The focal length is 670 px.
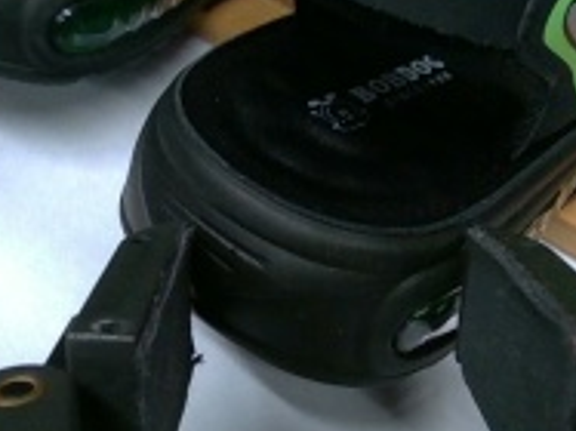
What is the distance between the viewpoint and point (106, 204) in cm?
16.3

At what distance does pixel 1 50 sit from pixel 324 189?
0.285 feet

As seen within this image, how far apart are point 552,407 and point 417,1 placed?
6.4 centimetres

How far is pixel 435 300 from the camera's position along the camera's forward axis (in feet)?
0.317

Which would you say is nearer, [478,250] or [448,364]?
[478,250]

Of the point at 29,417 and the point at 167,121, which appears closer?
the point at 29,417

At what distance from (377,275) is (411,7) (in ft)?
0.144

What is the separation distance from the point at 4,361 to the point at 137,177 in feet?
0.179

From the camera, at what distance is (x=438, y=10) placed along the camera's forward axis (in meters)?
0.105

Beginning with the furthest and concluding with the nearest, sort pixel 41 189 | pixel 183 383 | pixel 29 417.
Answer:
1. pixel 41 189
2. pixel 183 383
3. pixel 29 417

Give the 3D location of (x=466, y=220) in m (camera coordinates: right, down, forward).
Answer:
(0.026, 0.001, 0.098)

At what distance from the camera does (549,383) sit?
74 millimetres

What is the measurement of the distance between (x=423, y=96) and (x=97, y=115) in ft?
0.309

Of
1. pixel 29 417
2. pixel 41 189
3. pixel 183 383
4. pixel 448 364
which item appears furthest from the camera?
pixel 41 189

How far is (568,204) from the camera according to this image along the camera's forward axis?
166mm

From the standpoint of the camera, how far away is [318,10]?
152 mm

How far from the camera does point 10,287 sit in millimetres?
146

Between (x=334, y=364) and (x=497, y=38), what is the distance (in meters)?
0.057

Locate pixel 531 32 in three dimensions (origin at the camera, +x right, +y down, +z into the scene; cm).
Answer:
(3.9, -2.9, 11.0)

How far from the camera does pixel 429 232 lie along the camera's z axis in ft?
0.309

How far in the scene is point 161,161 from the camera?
0.103m

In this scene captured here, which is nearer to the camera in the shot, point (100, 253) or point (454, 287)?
point (454, 287)

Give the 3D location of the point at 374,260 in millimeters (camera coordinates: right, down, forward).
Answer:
(11, 6, 91)
